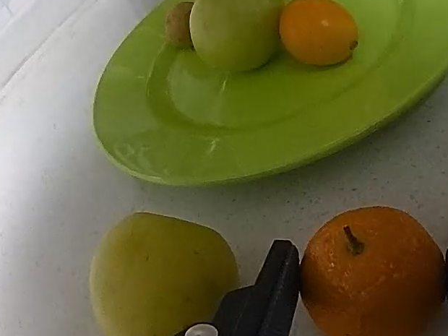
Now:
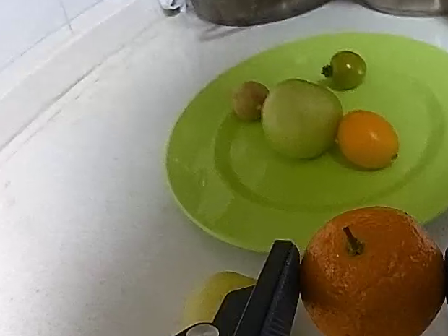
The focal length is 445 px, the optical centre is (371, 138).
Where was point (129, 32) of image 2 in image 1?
[72, 0]
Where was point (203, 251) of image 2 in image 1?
[141, 203]
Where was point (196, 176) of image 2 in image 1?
[127, 117]
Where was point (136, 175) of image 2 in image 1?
[74, 137]
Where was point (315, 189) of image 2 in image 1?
[263, 103]
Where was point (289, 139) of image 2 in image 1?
[219, 44]
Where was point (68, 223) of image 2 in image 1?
[10, 206]
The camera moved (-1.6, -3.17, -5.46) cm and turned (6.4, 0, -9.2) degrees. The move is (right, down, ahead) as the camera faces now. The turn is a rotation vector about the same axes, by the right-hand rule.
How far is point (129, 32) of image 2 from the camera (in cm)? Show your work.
Same point in image 1: (72, 0)
Lens distortion: too large to triangulate
Depth ≈ 46.9 cm
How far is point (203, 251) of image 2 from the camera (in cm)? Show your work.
Same point in image 1: (141, 203)
Lens distortion: too large to triangulate
Depth ≈ 23.8 cm
